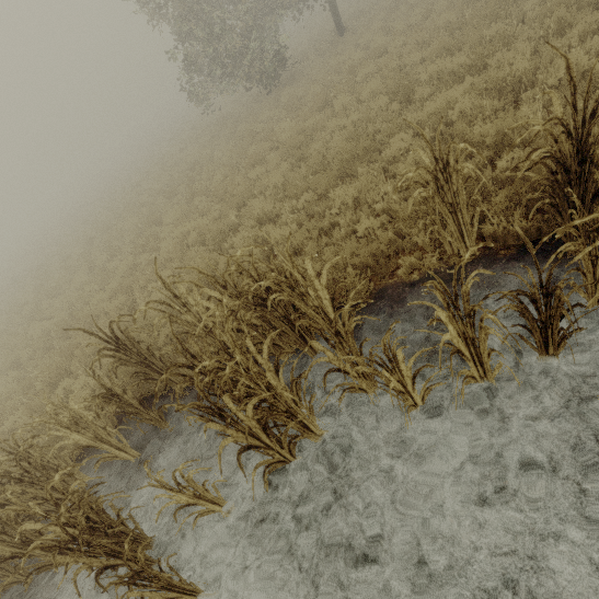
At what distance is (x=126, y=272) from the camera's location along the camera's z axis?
422 inches

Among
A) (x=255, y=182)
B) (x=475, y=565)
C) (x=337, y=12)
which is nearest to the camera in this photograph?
(x=475, y=565)

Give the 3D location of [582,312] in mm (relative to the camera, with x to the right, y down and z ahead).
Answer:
(2771, 126, 3618)

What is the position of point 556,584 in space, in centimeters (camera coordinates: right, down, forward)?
(180, 200, 258)

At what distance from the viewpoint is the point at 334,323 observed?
3312 mm

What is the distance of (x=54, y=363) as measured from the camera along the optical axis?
8.90 m

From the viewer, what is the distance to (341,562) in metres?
3.26

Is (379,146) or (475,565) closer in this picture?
(475,565)

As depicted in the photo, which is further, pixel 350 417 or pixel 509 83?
pixel 509 83

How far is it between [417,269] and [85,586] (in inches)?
237

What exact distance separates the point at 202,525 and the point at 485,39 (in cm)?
1076

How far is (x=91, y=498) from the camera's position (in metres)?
4.90

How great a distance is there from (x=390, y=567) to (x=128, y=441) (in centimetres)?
457

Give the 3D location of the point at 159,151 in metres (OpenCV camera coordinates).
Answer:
(-10.83, -11.40, 26.33)

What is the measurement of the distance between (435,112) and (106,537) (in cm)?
842

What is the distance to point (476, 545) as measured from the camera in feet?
9.51

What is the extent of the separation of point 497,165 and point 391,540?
489cm

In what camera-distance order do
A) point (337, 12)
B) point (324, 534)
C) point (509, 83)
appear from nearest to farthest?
point (324, 534) → point (509, 83) → point (337, 12)

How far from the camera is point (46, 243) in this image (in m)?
26.7

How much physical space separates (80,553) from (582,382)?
5095mm

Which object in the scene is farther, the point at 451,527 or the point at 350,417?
the point at 350,417

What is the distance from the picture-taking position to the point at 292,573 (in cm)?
339

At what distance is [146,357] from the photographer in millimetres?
5449
